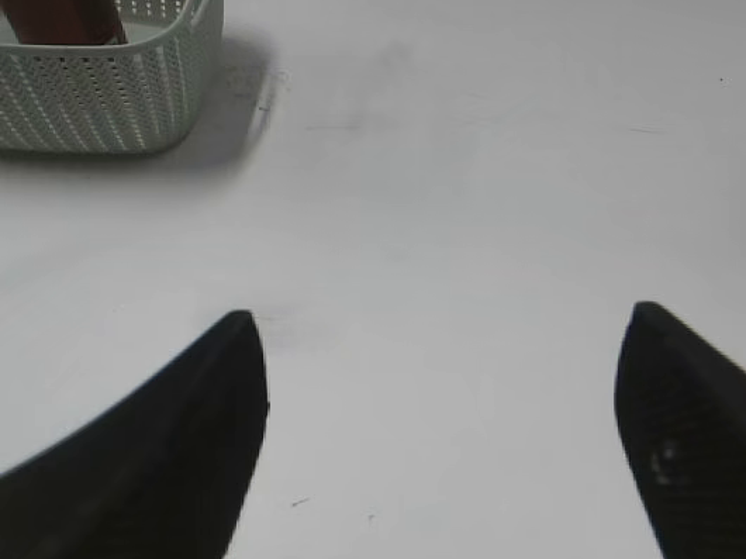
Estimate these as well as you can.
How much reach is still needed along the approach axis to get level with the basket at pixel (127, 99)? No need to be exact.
25cm
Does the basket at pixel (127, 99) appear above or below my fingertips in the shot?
above
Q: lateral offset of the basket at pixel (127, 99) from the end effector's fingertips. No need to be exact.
16cm left
